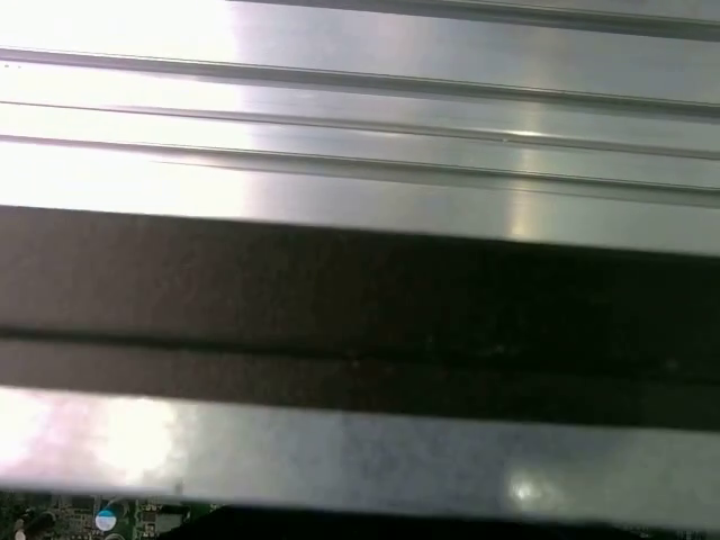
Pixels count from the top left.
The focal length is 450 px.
What is the distance between the camera and pixel (421, 142)? A rough figure will do. Reply in plain English. Depth: 199mm.
Camera distance of pixel (209, 52)? A rough figure will do. Reply in plain English. Roughly 198mm.
i need the depth for pixel (439, 72)
A rough figure will do. Reply in plain English. 199mm from the camera.
